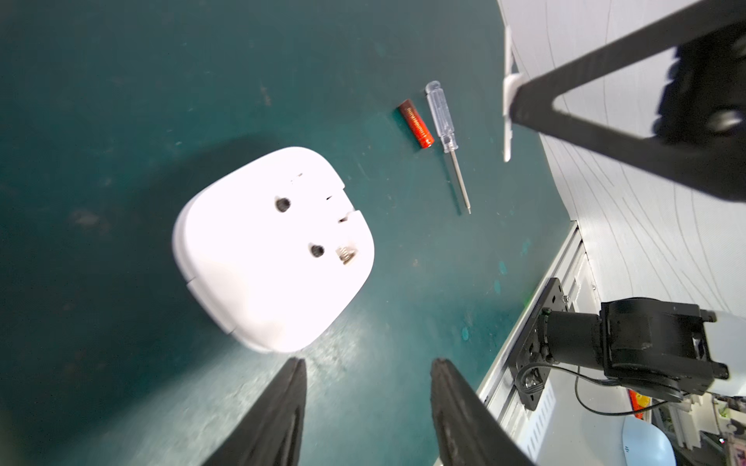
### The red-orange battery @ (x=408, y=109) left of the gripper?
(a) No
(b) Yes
a

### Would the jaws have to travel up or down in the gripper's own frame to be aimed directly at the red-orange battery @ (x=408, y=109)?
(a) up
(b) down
a

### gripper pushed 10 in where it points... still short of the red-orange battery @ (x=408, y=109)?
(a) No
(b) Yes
a

